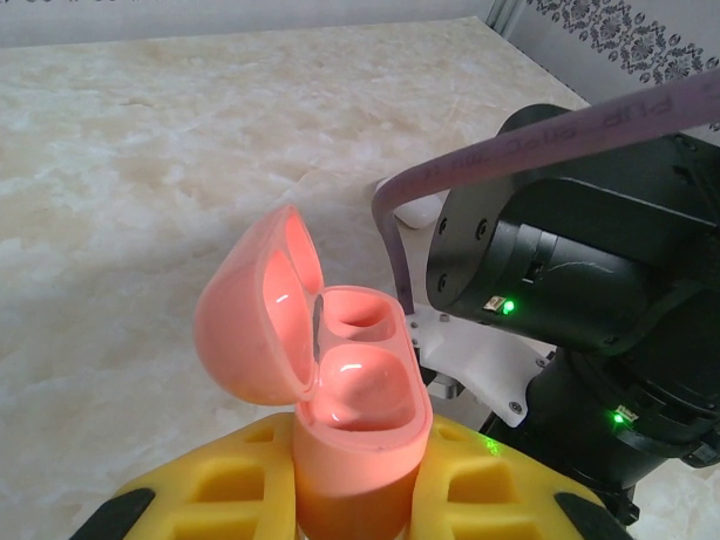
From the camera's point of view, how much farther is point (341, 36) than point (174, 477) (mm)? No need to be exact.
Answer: 558 millimetres
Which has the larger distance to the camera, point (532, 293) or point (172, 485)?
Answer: Point (532, 293)
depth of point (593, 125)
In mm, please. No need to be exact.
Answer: 76 millimetres
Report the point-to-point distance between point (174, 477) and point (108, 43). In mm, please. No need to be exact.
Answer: 555 millimetres
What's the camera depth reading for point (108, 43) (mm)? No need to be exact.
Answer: 483 millimetres
